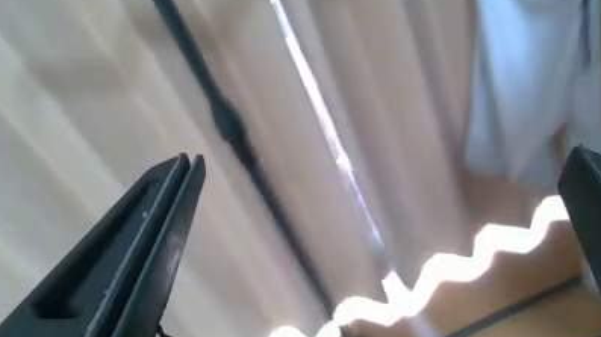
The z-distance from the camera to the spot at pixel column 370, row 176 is 1.02 m.
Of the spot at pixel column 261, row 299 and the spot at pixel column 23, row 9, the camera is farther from the spot at pixel column 261, row 299.
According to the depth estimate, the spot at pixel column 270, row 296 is 1.22 m from the camera.
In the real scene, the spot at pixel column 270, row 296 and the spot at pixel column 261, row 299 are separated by 0.02 m, point to point.
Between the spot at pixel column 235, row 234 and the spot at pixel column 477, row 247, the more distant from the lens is the spot at pixel column 477, row 247.
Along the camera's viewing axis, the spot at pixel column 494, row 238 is 1.25 m out.
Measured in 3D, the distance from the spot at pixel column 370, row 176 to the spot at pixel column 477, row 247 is 0.44 m.
